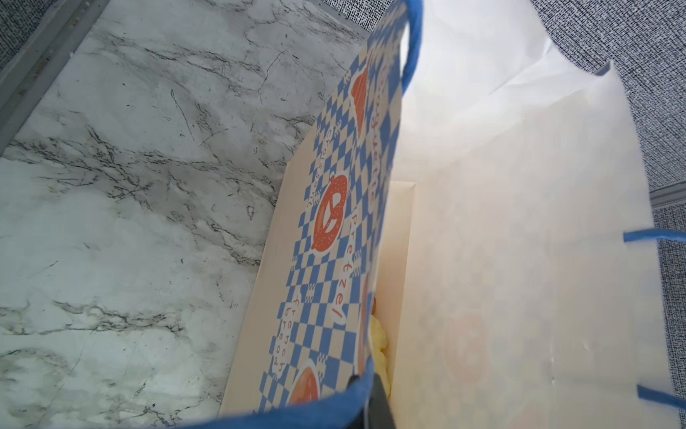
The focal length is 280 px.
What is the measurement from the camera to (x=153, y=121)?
1.027 ft

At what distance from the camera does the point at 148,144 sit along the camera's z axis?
1.000 feet

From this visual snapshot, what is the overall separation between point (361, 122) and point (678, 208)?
1.057 meters

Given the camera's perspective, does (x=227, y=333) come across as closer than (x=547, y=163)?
No

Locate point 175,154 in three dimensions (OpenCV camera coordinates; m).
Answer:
(-0.180, -0.059, 0.313)

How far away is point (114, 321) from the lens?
254 mm

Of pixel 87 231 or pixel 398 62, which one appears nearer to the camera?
pixel 398 62

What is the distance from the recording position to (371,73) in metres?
0.097

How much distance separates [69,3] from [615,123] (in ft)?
1.672

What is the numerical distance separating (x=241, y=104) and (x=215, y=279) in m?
0.202

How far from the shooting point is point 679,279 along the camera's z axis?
628 mm

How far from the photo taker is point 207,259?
0.296m

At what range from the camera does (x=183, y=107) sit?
0.330m

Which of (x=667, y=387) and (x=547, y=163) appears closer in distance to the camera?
(x=667, y=387)

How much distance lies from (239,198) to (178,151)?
78 mm

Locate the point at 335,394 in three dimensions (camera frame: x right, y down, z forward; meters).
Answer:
(-0.002, 0.047, 0.075)

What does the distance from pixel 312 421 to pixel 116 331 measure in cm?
27.3

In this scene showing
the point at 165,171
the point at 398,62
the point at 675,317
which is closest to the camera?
the point at 398,62

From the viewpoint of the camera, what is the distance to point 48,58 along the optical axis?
30.1 centimetres

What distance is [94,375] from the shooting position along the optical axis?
23.8 centimetres

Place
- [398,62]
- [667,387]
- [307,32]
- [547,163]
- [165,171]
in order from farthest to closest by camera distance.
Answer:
[307,32] → [165,171] → [547,163] → [667,387] → [398,62]

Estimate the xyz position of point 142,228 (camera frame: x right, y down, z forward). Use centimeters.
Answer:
(-19.6, 1.4, 28.2)

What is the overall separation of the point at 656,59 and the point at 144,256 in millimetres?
809
